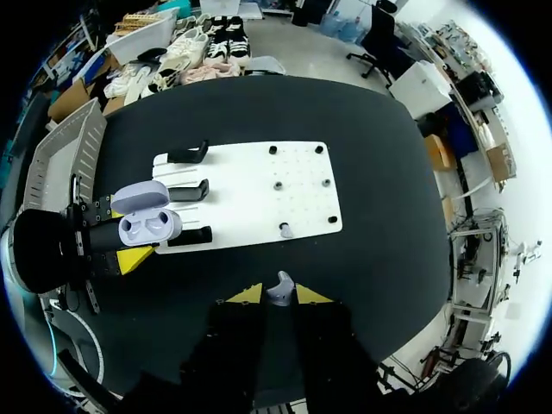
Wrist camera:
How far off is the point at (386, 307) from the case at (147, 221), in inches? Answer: About 16.4 in, straight-line.
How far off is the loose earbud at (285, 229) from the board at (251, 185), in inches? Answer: About 3.4 in, straight-line.
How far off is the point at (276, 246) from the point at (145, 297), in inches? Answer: About 9.4 in, straight-line.
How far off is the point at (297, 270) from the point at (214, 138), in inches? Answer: About 10.0 in, straight-line.
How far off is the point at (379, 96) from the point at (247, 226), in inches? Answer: About 19.9 in, straight-line.
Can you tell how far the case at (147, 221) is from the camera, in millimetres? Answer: Its depth is about 102 mm.
